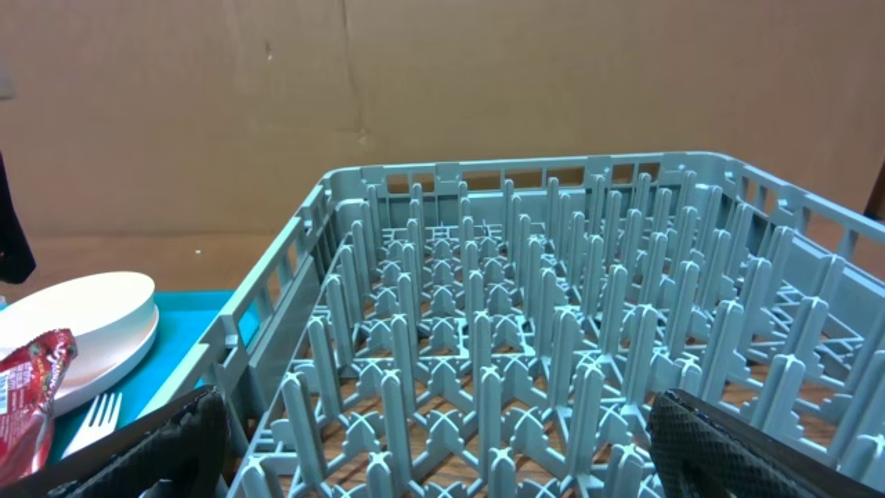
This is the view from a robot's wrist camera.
(1) Do you know how far the fingertips are from the fork? Use a full sentence.
Solution: The fork lies roughly 35.0 centimeters from the fingertips.
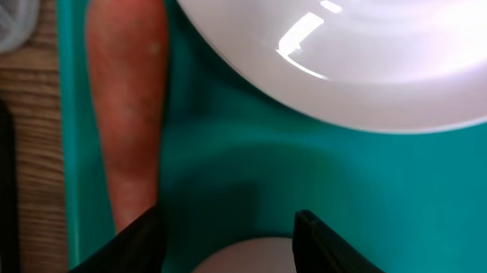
(2) Do you know how far the fingertips are from the carrot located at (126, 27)? Use a full sentence.
Solution: The carrot lies roughly 7.4 centimeters from the fingertips.
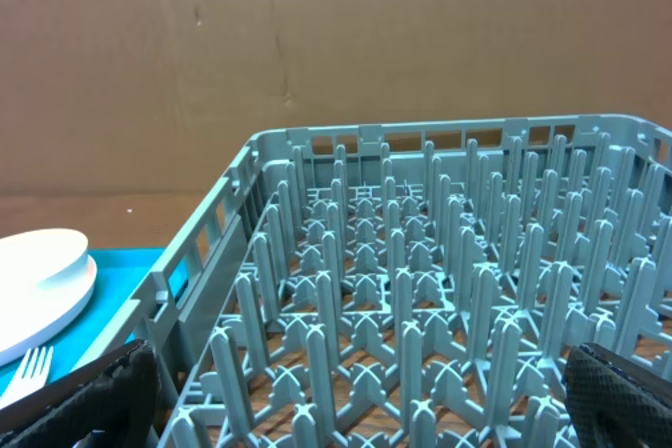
(3) Do you know how far the fingertips are from the fork? Use a full sentence.
Solution: The fork lies roughly 34.8 centimeters from the fingertips.
